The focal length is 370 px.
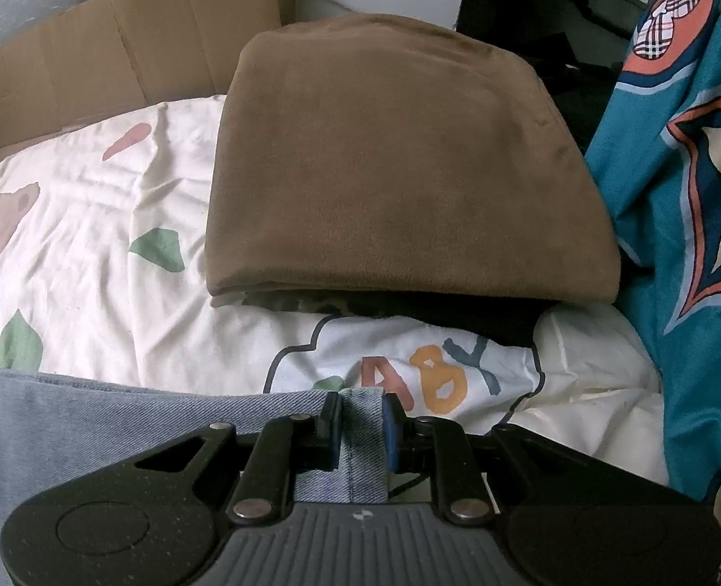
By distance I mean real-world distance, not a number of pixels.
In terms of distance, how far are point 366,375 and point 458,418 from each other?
0.187 feet

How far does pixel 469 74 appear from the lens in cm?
26.5

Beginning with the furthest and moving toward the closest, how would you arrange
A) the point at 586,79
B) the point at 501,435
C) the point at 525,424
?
1. the point at 586,79
2. the point at 525,424
3. the point at 501,435

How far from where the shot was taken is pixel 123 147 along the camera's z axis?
350 mm

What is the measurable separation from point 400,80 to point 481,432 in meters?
0.24

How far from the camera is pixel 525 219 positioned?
0.21 m

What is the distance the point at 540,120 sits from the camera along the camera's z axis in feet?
0.84

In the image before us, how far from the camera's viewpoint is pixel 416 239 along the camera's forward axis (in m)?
0.20

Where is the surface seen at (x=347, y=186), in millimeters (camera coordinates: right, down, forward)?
(-7, -59, 201)

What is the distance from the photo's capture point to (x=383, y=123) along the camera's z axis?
0.22m

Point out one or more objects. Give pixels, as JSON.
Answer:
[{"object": "teal patterned cloth", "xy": [691, 200]}]

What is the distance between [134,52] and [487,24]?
46.6 cm

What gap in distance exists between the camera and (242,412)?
148 millimetres

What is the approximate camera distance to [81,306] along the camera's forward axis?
0.22m

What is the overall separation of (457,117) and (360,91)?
0.07 metres

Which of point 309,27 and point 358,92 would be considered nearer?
point 358,92

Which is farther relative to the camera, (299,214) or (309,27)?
(309,27)

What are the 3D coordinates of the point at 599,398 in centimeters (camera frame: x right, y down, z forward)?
(15.3, 6.5, 19.5)
